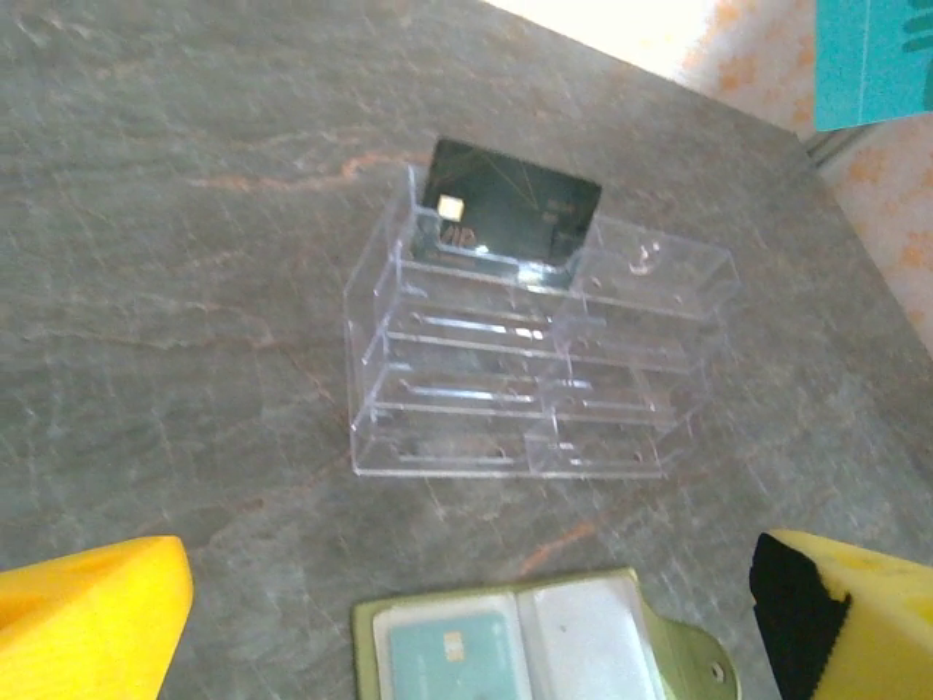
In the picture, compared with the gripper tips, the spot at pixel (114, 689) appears lower.
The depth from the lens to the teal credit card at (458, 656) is 24.0cm.
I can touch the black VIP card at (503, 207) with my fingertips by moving 1.6cm to the right, 1.7cm up and 19.4cm forward.
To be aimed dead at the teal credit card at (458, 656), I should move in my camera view down.
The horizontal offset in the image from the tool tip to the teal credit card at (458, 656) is 0.3cm to the left.
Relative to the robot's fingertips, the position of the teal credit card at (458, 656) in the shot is lower.
